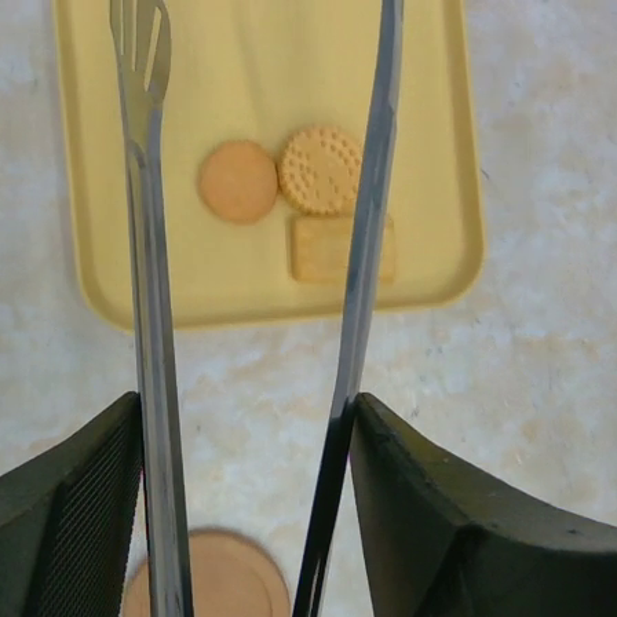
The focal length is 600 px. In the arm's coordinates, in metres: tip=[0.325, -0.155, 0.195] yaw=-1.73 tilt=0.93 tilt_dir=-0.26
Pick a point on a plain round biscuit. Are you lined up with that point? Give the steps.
Plain round biscuit: pixel (238, 179)
Spot straight below the gripper: (203, 384)
Gap right in the image: about 0.017 m
Gap up in the image: about 0.109 m
Image right, in the arm's axes = (cos(yaw), sin(yaw)) = (cos(-1.73), sin(-1.73)) = (-0.159, -0.987)
Image up, in the arm's axes = (-sin(yaw), cos(yaw)) = (0.987, -0.159)
Move = gap right * image right + gap up * image up = 0.017 * (-0.159, -0.987) + 0.109 * (0.987, -0.159) = (0.105, -0.034) m
Goal = tip + move = (0.325, -0.155) + (0.105, -0.034) = (0.430, -0.189) m
Length of the move = sqrt(0.105^2 + (-0.034)^2) = 0.110 m
Lined up (within 0.02 m)? 0.110 >= 0.02, so no
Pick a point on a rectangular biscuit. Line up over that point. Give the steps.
Rectangular biscuit: pixel (322, 249)
Spot straight below the gripper: (203, 384)
Gap right in the image: about 0.062 m
Gap up in the image: about 0.073 m
Image right, in the arm's axes = (cos(yaw), sin(yaw)) = (cos(-1.73), sin(-1.73)) = (-0.159, -0.987)
Image up, in the arm's axes = (-sin(yaw), cos(yaw)) = (0.987, -0.159)
Move = gap right * image right + gap up * image up = 0.062 * (-0.159, -0.987) + 0.073 * (0.987, -0.159) = (0.062, -0.073) m
Goal = tip + move = (0.325, -0.155) + (0.062, -0.073) = (0.387, -0.228) m
Length of the move = sqrt(0.062^2 + (-0.073)^2) = 0.096 m
Already lined up (within 0.02 m)? 0.096 >= 0.02, so no
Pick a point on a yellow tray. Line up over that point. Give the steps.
Yellow tray: pixel (273, 55)
Spot straight below the gripper: (203, 384)
Gap right in the image: about 0.037 m
Gap up in the image: about 0.180 m
Image right, in the arm's axes = (cos(yaw), sin(yaw)) = (cos(-1.73), sin(-1.73)) = (-0.159, -0.987)
Image up, in the arm's axes = (-sin(yaw), cos(yaw)) = (0.987, -0.159)
Move = gap right * image right + gap up * image up = 0.037 * (-0.159, -0.987) + 0.180 * (0.987, -0.159) = (0.172, -0.065) m
Goal = tip + move = (0.325, -0.155) + (0.172, -0.065) = (0.497, -0.220) m
Length of the move = sqrt(0.172^2 + (-0.065)^2) = 0.184 m
Already lined up (within 0.02 m)? 0.184 >= 0.02, so no
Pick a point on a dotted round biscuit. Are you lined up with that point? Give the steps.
Dotted round biscuit: pixel (320, 170)
Spot straight below the gripper: (203, 384)
Gap right in the image: about 0.061 m
Gap up in the image: about 0.115 m
Image right, in the arm's axes = (cos(yaw), sin(yaw)) = (cos(-1.73), sin(-1.73)) = (-0.159, -0.987)
Image up, in the arm's axes = (-sin(yaw), cos(yaw)) = (0.987, -0.159)
Move = gap right * image right + gap up * image up = 0.061 * (-0.159, -0.987) + 0.115 * (0.987, -0.159) = (0.104, -0.078) m
Goal = tip + move = (0.325, -0.155) + (0.104, -0.078) = (0.429, -0.233) m
Length of the move = sqrt(0.104^2 + (-0.078)^2) = 0.130 m
Lined up (within 0.02 m)? 0.130 >= 0.02, so no
